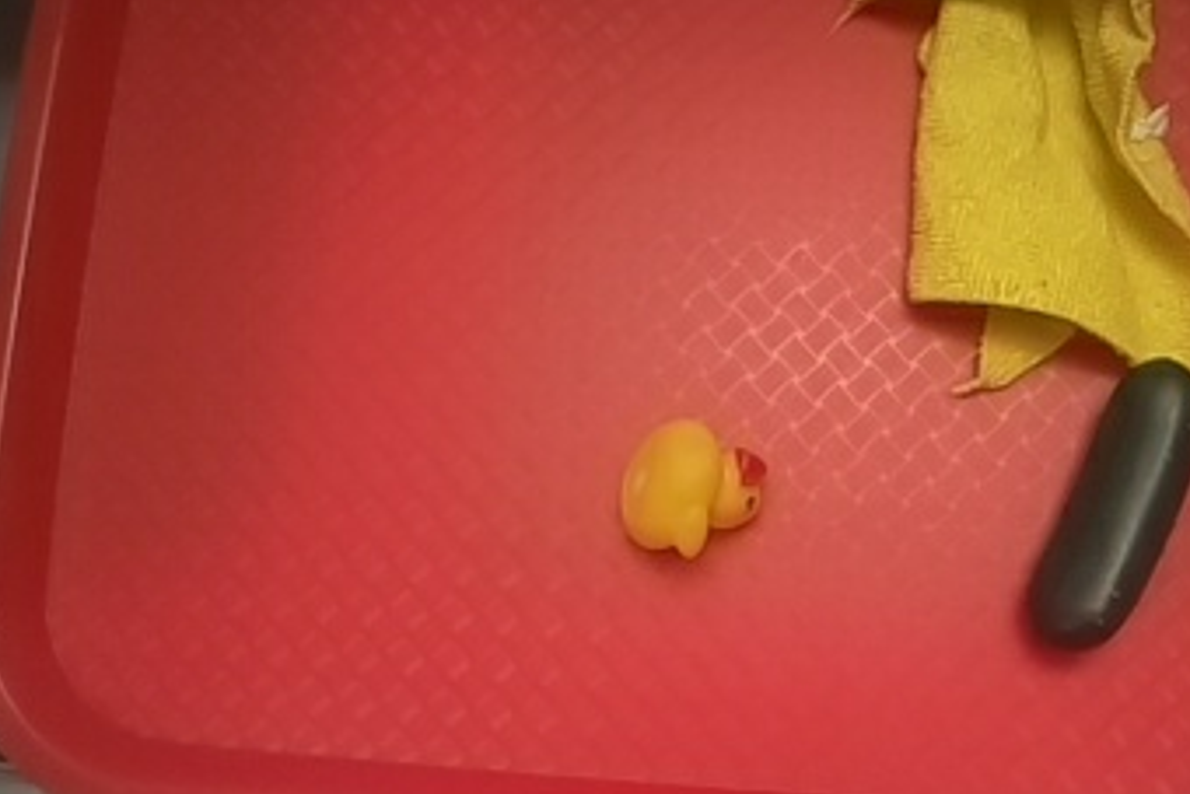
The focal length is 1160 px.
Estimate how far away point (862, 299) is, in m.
0.294
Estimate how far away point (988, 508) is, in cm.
28.9
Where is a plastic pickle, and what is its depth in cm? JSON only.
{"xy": [1118, 501], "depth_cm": 27.0}
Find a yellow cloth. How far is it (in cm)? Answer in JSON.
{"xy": [1048, 113], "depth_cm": 29.0}
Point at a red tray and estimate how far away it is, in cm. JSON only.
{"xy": [330, 204], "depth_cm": 29.7}
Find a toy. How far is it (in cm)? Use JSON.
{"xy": [691, 491], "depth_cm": 26.6}
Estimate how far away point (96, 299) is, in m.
0.296
